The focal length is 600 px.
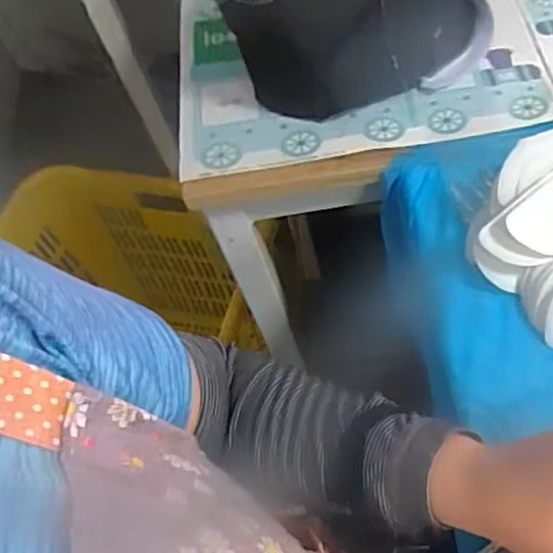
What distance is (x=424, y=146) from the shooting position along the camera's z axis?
638mm

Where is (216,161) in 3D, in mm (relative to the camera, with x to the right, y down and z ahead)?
(-46, -102, 671)

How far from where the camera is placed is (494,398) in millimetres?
437

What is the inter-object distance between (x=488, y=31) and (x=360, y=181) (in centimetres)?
25.6

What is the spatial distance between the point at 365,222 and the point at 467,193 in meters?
0.92

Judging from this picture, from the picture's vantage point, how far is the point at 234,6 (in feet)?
2.10

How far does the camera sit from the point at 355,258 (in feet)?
5.16

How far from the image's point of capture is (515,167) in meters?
0.51

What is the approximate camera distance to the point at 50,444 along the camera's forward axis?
0.26m

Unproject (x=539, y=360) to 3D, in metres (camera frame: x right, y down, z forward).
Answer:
(0.208, 0.064, 0.446)

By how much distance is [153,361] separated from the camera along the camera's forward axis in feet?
1.12

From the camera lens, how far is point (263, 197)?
652 millimetres

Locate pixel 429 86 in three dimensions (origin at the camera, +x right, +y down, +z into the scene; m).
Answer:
(0.169, -0.195, 0.684)

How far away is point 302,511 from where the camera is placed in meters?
0.39

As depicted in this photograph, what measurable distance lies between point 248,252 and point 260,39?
205 millimetres
